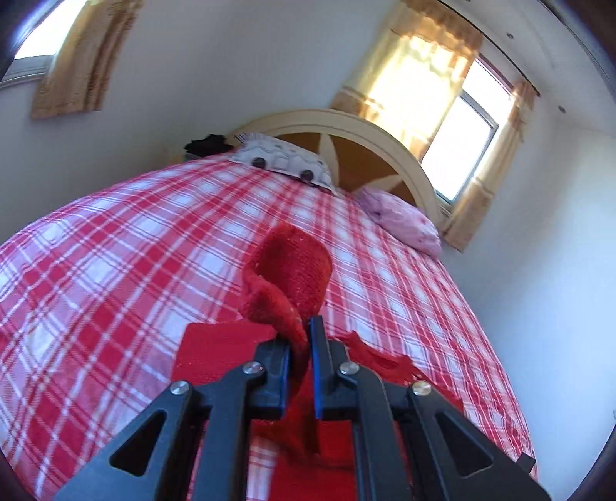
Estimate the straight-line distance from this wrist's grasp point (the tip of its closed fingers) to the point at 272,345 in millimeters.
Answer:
39

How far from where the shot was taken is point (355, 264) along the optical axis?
0.722 meters

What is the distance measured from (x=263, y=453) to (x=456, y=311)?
97.5cm

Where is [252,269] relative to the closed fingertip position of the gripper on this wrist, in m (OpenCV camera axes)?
(-0.026, -0.031, -0.007)

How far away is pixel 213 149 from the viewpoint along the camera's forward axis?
1.334 metres

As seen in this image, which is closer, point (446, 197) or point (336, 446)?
point (336, 446)

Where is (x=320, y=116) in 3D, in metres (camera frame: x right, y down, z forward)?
(0.135, -1.014, 1.408)

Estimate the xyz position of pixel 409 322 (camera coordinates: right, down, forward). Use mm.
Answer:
(303, 166, 593)

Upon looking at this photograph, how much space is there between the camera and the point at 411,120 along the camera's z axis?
4.470 ft

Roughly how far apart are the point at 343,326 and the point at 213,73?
1.962 meters

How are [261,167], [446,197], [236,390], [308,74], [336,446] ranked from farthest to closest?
[446,197] → [308,74] → [261,167] → [336,446] → [236,390]

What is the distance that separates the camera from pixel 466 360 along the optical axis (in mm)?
554

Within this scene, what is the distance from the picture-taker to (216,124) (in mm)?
1508

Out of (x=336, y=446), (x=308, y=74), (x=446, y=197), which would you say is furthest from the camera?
(x=446, y=197)

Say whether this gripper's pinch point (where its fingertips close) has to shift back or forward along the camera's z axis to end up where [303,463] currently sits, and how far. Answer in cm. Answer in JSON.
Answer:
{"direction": "forward", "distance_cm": 7.2}

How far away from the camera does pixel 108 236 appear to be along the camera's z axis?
32.7 cm

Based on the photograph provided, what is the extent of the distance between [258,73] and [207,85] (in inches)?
16.45

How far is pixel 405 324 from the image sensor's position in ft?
1.874

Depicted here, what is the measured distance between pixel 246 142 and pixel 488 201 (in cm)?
189.3

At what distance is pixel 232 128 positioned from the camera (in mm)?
1525

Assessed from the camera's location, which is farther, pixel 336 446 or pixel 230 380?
pixel 336 446

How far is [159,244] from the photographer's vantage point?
0.385 m

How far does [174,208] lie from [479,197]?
2030 millimetres

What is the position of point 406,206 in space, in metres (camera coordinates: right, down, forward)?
(0.676, -0.360, 1.369)

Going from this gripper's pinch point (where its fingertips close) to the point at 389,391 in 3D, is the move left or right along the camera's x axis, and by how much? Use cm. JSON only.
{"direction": "right", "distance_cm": 3.0}

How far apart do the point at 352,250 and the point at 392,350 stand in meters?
0.409
